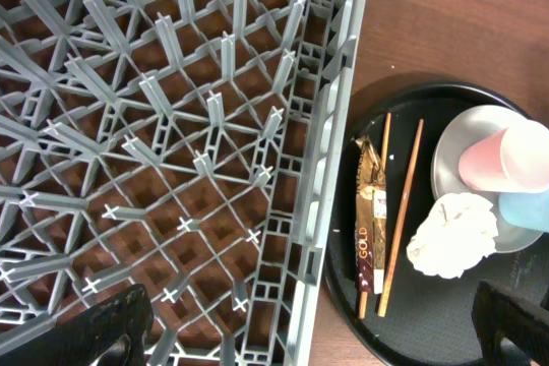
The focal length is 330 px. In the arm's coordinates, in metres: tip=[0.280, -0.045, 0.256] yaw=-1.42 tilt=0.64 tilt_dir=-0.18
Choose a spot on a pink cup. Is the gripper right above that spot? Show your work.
Pink cup: pixel (509, 163)
Going straight down, the gripper lands at: (254, 251)
Offset right in the image ≈ 0.250 m
Offset up in the image ≈ 0.090 m
Image right, in the arm's axes = (cos(yaw), sin(yaw)) = (cos(-1.42), sin(-1.42)) = (0.150, -0.989)
Image up, in the arm's axes = (-sin(yaw), cos(yaw)) = (0.989, 0.150)
Move = offset right × image right + offset up × image up = 0.250 × (0.150, -0.989) + 0.090 × (0.989, 0.150) = (0.127, -0.234) m
New position = tip + move = (0.280, -0.045) + (0.127, -0.234) = (0.407, -0.279) m
Length of the move = √(0.127² + (-0.234)²) = 0.266 m
Lined up (within 0.02 m)? 0.266 ≥ 0.02, so no
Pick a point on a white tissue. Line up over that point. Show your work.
White tissue: pixel (452, 242)
Going straight down, the gripper lands at: (254, 251)
Offset right in the image ≈ 0.206 m
Offset up in the image ≈ 0.009 m
Image right, in the arm's axes = (cos(yaw), sin(yaw)) = (cos(-1.42), sin(-1.42)) = (0.150, -0.989)
Image up, in the arm's axes = (-sin(yaw), cos(yaw)) = (0.989, 0.150)
Move = offset right × image right + offset up × image up = 0.206 × (0.150, -0.989) + 0.009 × (0.989, 0.150) = (0.040, -0.202) m
New position = tip + move = (0.280, -0.045) + (0.040, -0.202) = (0.320, -0.247) m
Length of the move = √(0.040² + (-0.202)²) = 0.206 m
Lined up before the move (within 0.02 m)? 0.206 ≥ 0.02, so no
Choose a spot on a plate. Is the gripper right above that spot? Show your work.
Plate: pixel (484, 120)
Going straight down, the gripper lands at: (254, 251)
Offset right in the image ≈ 0.282 m
Offset up in the image ≈ 0.161 m
Image right, in the arm's axes = (cos(yaw), sin(yaw)) = (cos(-1.42), sin(-1.42)) = (0.150, -0.989)
Image up, in the arm's axes = (-sin(yaw), cos(yaw)) = (0.989, 0.150)
Move = offset right × image right + offset up × image up = 0.282 × (0.150, -0.989) + 0.161 × (0.989, 0.150) = (0.202, -0.255) m
New position = tip + move = (0.280, -0.045) + (0.202, -0.255) = (0.482, -0.300) m
Length of the move = √(0.202² + (-0.255)²) = 0.325 m
Lined up (within 0.02 m)? 0.325 ≥ 0.02, so no
